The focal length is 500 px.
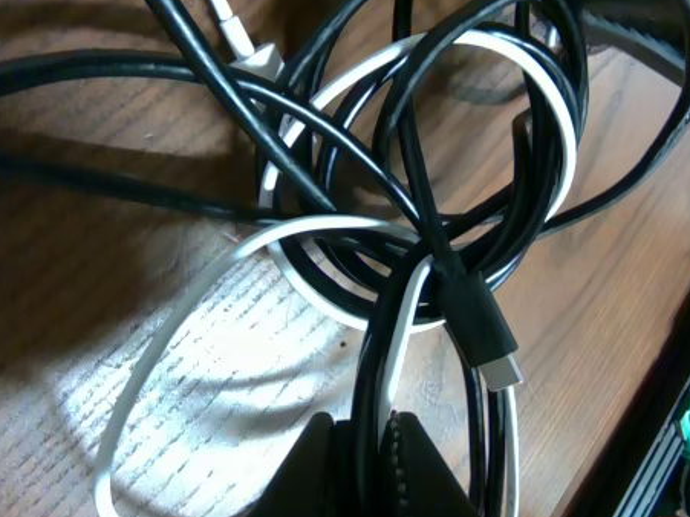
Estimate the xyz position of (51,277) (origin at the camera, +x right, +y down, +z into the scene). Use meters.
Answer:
(-0.059, 0.004, 0.101)

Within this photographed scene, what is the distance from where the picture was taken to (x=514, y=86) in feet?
0.565

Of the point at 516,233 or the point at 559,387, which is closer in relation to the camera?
the point at 516,233

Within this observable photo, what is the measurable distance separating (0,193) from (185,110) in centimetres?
3.9

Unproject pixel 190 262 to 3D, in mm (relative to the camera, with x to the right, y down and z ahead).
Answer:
(-36, 1, 117)

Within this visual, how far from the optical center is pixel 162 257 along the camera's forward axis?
4.46 inches

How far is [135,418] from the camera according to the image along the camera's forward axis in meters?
0.117

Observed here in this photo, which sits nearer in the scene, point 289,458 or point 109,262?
point 289,458

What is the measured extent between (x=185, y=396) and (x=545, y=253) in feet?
0.504

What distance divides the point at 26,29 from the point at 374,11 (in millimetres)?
81

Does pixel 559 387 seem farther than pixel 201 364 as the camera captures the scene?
Yes

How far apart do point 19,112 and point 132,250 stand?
1.29 inches

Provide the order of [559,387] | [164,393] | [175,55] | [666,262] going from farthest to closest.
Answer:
[666,262] > [559,387] > [164,393] > [175,55]

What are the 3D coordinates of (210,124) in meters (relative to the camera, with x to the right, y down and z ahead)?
(-0.030, -0.030, 0.113)

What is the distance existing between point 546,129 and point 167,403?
0.112 meters

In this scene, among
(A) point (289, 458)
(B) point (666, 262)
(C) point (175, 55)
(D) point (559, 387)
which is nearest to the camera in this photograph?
(A) point (289, 458)

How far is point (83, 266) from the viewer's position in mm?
104

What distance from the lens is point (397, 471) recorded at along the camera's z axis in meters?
0.071

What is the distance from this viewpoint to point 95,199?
0.103 m

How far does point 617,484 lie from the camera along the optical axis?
0.930ft

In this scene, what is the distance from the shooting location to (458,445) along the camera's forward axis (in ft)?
0.648

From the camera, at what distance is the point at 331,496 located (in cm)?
7.0

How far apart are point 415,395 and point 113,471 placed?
9.8 cm
